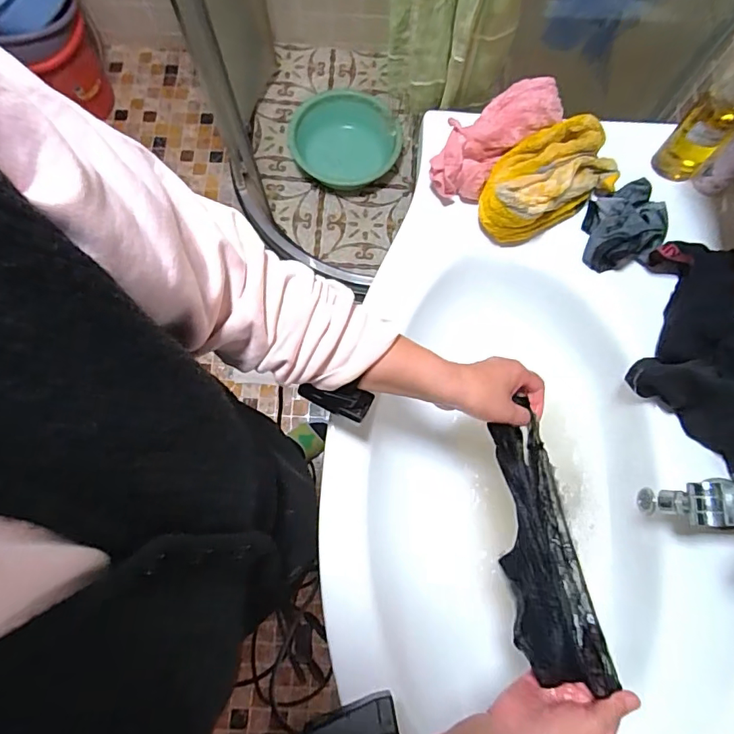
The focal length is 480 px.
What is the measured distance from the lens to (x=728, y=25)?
0.692 meters

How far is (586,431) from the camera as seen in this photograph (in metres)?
0.622

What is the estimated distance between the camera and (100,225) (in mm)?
225

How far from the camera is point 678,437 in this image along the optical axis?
1.885 feet

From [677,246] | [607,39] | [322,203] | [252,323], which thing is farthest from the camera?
[322,203]

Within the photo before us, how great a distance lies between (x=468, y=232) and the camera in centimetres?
63.0

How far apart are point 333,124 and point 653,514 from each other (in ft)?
5.288

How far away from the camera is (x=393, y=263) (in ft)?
1.933

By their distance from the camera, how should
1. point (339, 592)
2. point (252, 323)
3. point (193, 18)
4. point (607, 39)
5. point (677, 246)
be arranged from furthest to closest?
point (193, 18) → point (607, 39) → point (677, 246) → point (339, 592) → point (252, 323)

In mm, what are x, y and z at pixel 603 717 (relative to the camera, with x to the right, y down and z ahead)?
(182, 270, 372)

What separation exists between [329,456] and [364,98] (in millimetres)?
1560

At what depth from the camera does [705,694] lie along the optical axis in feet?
1.653

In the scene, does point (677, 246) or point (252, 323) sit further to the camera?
point (677, 246)

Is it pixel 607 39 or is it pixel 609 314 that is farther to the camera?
pixel 607 39

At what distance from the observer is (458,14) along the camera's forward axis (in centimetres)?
55.4

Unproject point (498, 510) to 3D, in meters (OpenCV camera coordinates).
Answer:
(0.177, 0.194, 0.652)

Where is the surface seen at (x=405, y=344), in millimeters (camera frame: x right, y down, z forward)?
(34, -20, 430)

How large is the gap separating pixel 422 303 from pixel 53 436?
46.2 cm

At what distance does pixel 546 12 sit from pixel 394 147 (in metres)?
0.965

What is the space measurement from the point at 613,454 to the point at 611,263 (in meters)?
0.243

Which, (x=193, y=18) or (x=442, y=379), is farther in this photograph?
(x=193, y=18)

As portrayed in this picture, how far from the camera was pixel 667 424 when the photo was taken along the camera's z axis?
58.0 cm

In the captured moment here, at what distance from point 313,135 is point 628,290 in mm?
1422
